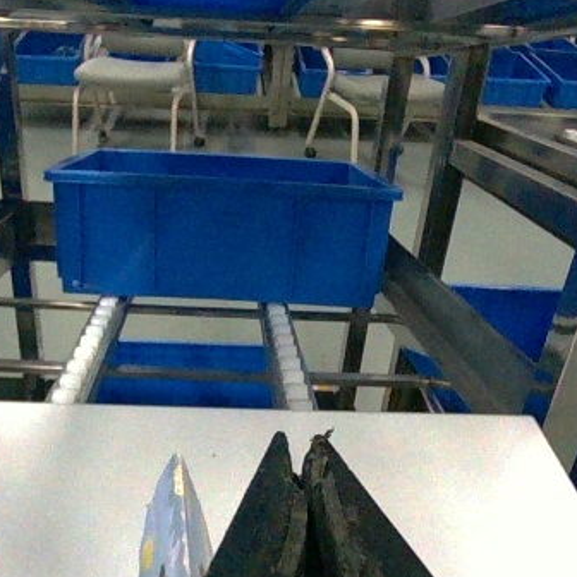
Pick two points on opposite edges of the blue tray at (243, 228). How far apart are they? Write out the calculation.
Real size ≈ 44.2 cm
Endpoints: (56, 219), (387, 235)
Size in the image = √((387 − 56)² + (235 − 219)²) = 331 px
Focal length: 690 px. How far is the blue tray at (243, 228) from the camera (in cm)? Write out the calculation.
Depth = focal length × real size ÷ size in the image = 690 × 44.2 ÷ 331 = 92.1 cm
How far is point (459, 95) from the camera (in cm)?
106.7
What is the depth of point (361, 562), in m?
0.073
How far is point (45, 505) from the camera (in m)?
0.438
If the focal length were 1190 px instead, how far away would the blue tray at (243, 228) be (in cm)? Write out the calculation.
Depth = focal length × real size ÷ size in the image = 1190 × 44.2 ÷ 331 = 158.9 cm
